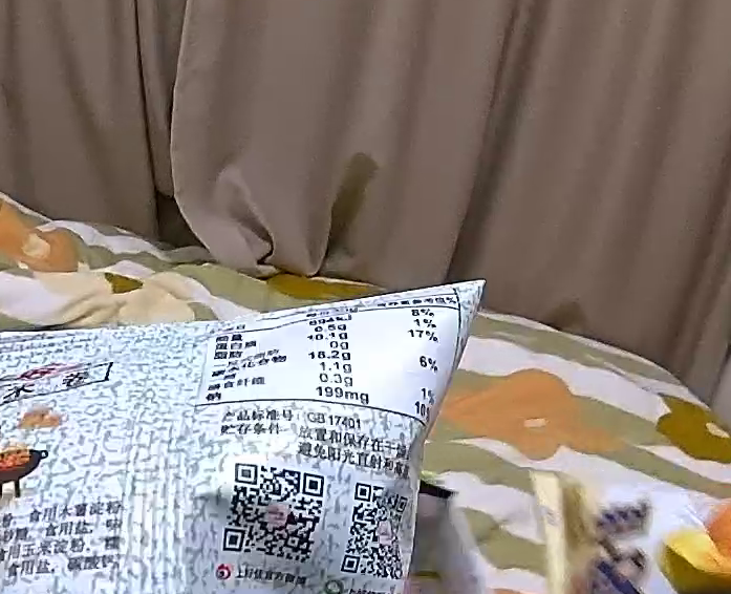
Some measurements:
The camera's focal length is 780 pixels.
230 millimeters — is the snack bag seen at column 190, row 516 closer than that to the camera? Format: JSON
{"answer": true}
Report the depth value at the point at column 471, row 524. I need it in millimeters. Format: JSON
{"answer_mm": 893}
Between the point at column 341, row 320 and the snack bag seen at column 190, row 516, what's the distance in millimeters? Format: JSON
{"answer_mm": 39}
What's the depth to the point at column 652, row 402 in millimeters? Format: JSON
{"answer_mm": 1321}
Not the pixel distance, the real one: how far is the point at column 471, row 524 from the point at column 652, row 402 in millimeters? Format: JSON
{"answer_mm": 584}
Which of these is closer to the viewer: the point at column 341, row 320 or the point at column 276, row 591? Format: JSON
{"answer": "point at column 276, row 591"}
